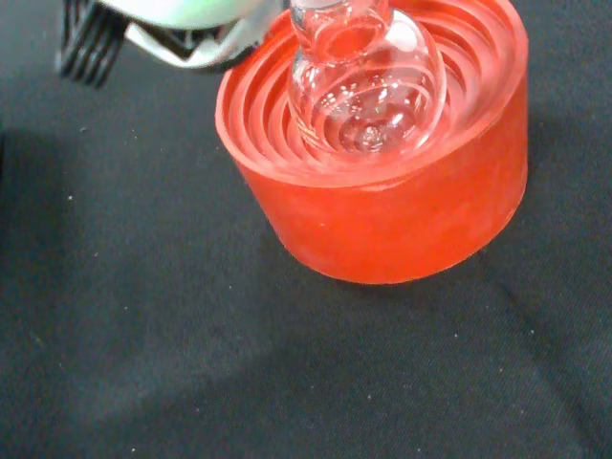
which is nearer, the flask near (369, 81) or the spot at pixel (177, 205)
It looks like the flask near (369, 81) is nearer.

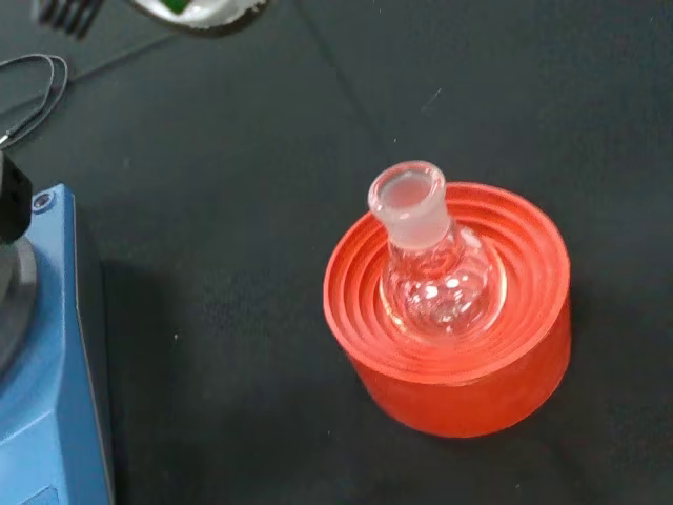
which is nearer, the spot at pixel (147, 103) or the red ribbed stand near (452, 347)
It looks like the red ribbed stand near (452, 347) is nearer.

